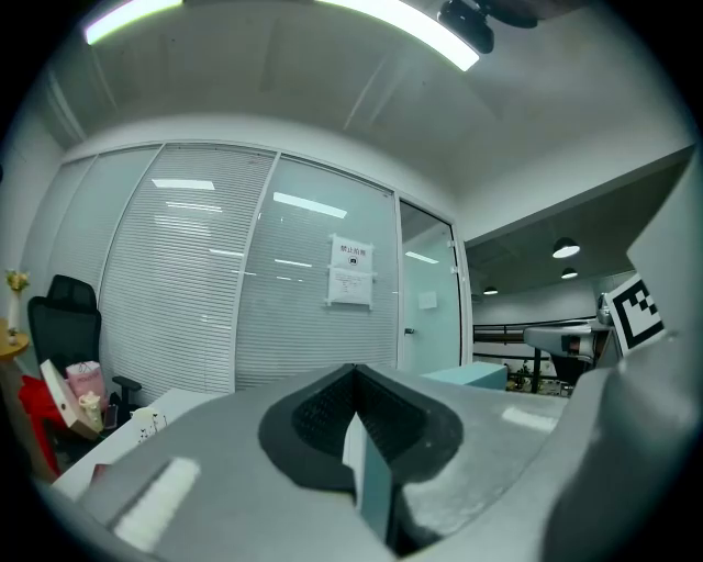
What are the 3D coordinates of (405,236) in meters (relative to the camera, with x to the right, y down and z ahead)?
(0.632, -0.582, 1.928)

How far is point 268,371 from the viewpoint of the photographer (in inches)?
32.05

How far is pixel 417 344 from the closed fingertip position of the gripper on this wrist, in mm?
2243

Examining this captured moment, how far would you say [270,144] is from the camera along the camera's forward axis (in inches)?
40.19

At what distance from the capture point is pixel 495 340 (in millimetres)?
1416

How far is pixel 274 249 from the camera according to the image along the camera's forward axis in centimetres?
93.9

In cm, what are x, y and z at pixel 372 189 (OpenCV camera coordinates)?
(16.8, -84.6, 135.1)

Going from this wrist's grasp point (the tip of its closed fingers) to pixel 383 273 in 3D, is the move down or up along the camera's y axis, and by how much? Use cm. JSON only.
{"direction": "up", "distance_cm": 13.1}

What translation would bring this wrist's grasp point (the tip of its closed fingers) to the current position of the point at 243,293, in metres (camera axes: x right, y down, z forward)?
(-0.629, 0.000, 0.721)

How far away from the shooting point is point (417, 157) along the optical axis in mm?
1755

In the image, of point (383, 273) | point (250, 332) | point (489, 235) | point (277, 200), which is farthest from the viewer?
point (489, 235)

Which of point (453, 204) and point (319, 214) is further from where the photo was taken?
point (453, 204)

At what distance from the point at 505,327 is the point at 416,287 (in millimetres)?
4875

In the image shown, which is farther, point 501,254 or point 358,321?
point 501,254

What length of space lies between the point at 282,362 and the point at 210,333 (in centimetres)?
43.9

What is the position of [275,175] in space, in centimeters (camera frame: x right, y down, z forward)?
(-57.0, -79.2, 100.7)

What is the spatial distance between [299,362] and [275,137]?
5.691 ft

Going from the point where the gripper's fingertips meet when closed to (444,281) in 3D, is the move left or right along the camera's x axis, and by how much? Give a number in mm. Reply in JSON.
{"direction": "right", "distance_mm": 1066}

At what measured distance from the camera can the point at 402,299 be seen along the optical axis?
126.6 cm

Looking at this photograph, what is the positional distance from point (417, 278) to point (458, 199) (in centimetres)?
125.2

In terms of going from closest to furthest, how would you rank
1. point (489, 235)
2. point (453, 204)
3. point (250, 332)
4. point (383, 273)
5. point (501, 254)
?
1. point (250, 332)
2. point (383, 273)
3. point (489, 235)
4. point (453, 204)
5. point (501, 254)

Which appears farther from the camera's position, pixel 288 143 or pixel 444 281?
pixel 444 281

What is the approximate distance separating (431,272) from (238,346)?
2089 mm

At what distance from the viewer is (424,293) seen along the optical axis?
2.067 meters

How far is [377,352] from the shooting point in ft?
3.636

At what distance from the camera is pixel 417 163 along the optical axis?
172.5 centimetres

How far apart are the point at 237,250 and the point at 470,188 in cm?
261.4
